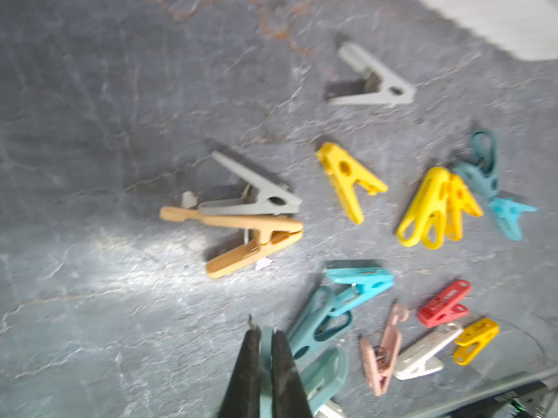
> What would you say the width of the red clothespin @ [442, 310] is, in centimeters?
2.8 cm.
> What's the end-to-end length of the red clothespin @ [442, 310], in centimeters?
5.4 cm.
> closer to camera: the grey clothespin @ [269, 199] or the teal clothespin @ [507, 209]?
The grey clothespin.
